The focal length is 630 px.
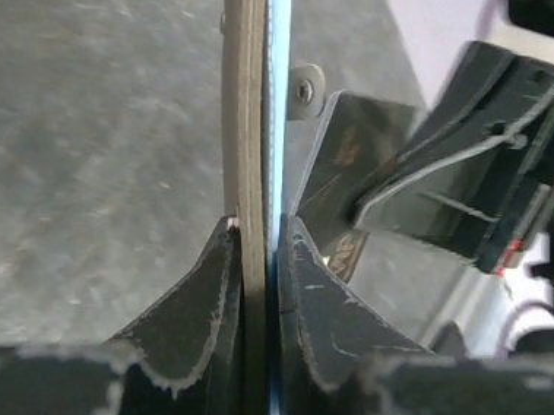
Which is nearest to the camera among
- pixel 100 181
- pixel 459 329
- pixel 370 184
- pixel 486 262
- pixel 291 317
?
pixel 291 317

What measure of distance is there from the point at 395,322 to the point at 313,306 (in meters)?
0.49

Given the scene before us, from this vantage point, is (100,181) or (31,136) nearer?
(31,136)

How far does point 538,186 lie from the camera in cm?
29.2

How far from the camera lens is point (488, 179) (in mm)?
298

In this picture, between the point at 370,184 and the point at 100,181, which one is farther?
the point at 100,181

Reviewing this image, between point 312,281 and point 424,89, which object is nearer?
point 312,281

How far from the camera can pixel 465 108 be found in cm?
29.3

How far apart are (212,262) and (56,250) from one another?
212mm

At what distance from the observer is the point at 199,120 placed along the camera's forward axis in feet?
1.34

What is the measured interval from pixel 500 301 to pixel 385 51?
333 millimetres

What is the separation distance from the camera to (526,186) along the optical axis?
0.966ft

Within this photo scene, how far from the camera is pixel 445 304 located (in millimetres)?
654

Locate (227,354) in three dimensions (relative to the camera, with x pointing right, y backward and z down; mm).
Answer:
(-6, -79, 18)

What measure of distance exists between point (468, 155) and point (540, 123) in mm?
43

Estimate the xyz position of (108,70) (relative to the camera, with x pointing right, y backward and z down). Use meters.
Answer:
(-0.096, -0.353, -0.078)

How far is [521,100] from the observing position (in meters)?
0.28

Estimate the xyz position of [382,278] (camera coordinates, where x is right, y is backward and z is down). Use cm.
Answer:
(9.2, -56.2, 6.1)

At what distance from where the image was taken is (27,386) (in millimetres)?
35

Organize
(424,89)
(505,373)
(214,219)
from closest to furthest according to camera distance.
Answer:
(505,373) → (214,219) → (424,89)

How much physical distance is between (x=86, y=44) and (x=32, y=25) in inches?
1.32

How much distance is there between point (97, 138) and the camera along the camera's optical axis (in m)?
0.34

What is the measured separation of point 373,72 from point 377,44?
46mm
